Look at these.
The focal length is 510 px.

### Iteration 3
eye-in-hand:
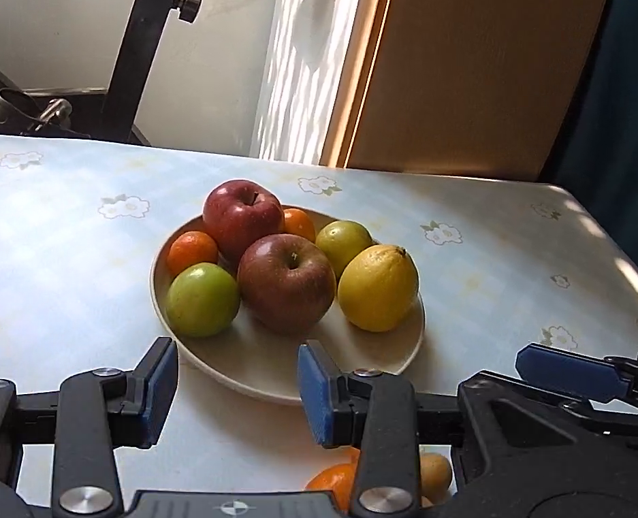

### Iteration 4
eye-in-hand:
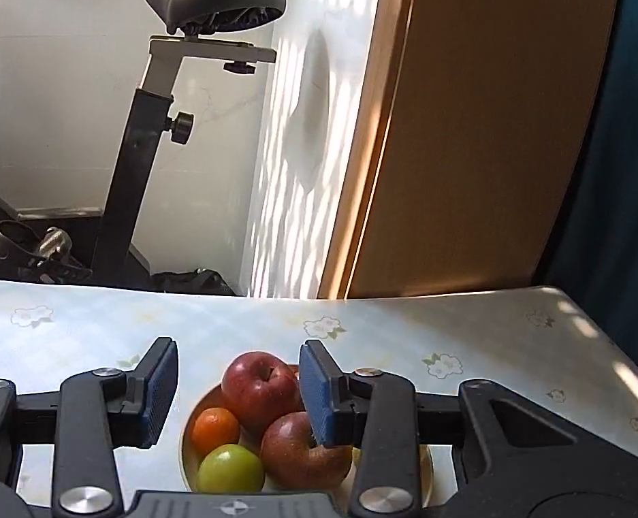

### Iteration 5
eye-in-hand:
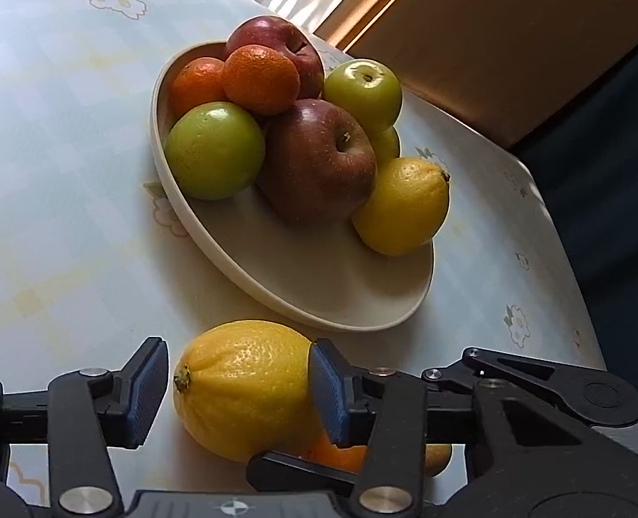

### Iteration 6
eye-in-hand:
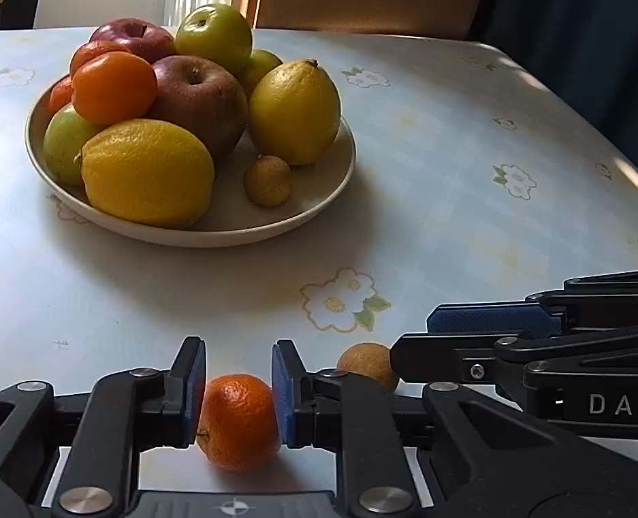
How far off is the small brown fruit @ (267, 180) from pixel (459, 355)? 14.0 cm
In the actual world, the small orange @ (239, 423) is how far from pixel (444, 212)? 22.0 cm
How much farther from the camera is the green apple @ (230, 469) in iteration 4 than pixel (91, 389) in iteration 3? 22.5 cm
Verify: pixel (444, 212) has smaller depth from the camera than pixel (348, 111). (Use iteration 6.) yes
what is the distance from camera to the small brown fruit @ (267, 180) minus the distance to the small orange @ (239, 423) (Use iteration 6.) 11.3 cm
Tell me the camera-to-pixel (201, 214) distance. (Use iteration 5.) 24.2 cm
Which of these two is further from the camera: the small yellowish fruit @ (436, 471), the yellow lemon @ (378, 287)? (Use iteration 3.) the yellow lemon
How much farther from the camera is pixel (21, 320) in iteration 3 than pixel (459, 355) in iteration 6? 12.6 cm
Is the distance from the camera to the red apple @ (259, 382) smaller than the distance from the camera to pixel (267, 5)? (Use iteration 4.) yes
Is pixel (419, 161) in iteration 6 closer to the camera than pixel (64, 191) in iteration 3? yes
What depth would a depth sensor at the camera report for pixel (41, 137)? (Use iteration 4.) 96.9 cm
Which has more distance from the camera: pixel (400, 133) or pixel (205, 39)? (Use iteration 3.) pixel (205, 39)
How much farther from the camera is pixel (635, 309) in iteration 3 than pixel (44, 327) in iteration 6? 29.0 cm
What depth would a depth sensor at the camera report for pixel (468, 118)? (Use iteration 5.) 63.1 cm
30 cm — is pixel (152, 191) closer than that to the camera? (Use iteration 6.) yes
